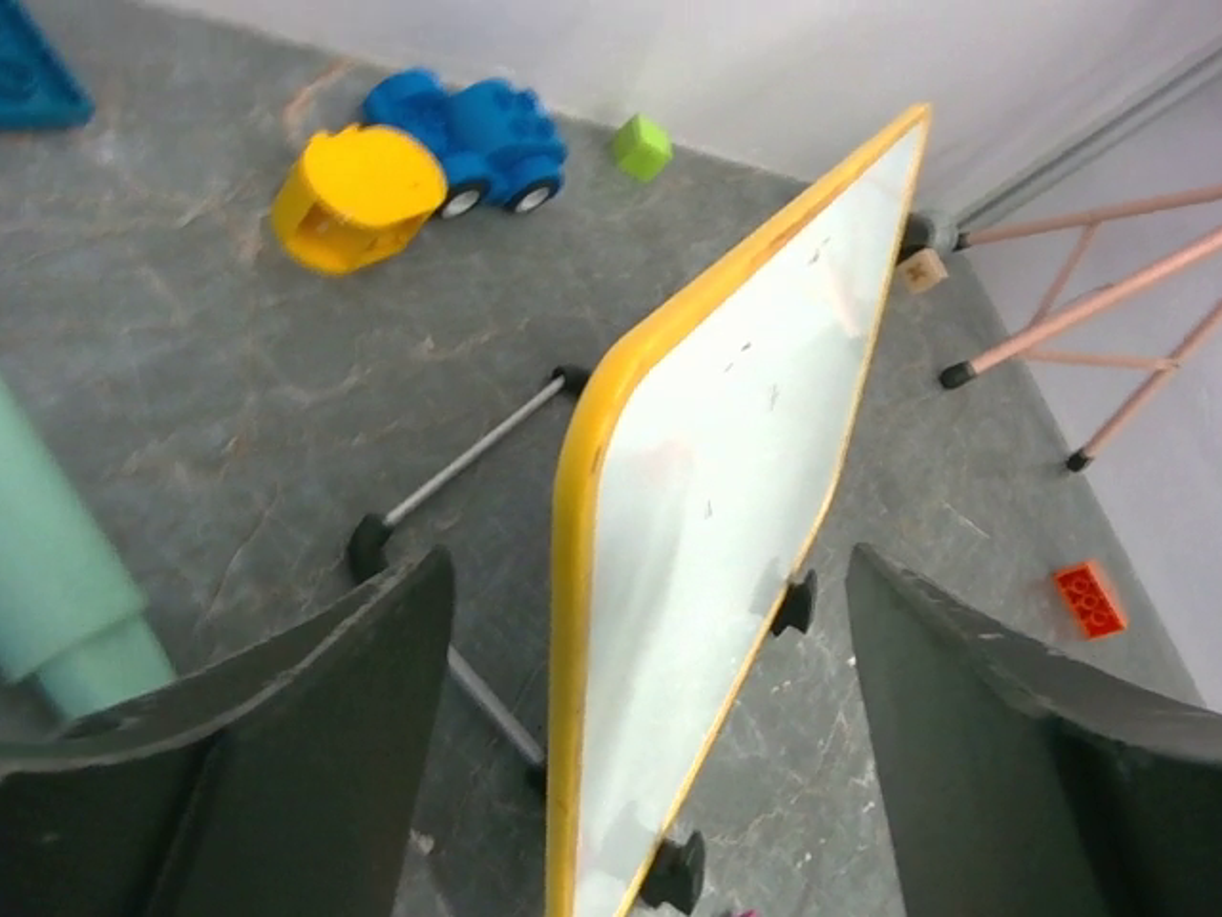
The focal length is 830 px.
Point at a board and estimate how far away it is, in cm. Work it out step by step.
Position in the image: (707, 434)
Endpoints: (546, 872), (800, 196)
Size in the image = √((800 - 546)² + (872 - 196)²) = 722 px
Physical size ≈ 16.7 cm
Depth = focal length × physical size / size in the image = 830 × 16.7 / 722 = 19.2 cm
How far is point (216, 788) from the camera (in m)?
0.072
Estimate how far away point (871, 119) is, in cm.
66.2
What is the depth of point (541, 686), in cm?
30.3
